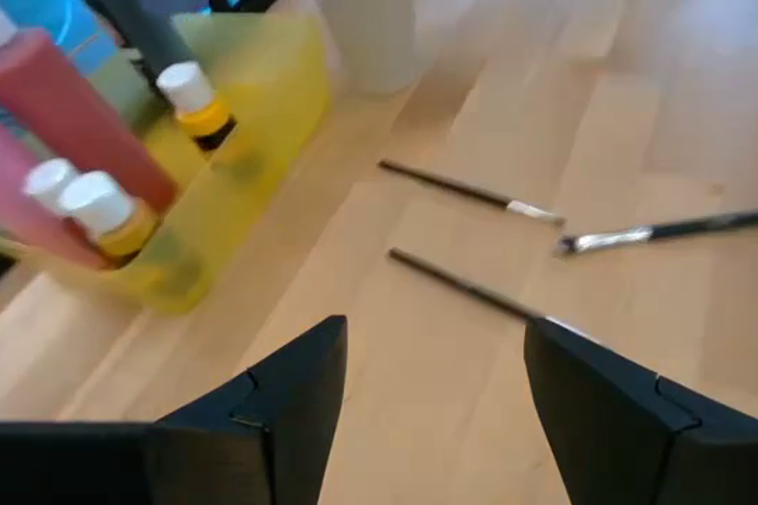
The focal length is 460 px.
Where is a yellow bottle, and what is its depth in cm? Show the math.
Pixel: (207, 119)
Endpoints: (177, 118), (215, 91)
Apparent span = √((215 - 177)² + (118 - 91)²) = 47 px
True span ≈ 3.0 cm
Distance from the camera = focal length · true span / apparent span = 460 · 3.0 / 47 = 29.4 cm
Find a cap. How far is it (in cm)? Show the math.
Pixel: (94, 201)
Endpoints: (75, 180), (120, 226)
Apparent span = √((120 - 75)² + (226 - 180)²) = 64 px
True span ≈ 3.2 cm
Distance from the camera = focal length · true span / apparent span = 460 · 3.2 / 64 = 23.0 cm
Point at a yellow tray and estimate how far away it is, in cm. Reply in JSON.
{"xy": [258, 51], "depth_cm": 40.6}
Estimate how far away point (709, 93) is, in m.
0.322
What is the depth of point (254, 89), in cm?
43.7
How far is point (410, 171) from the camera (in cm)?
33.5
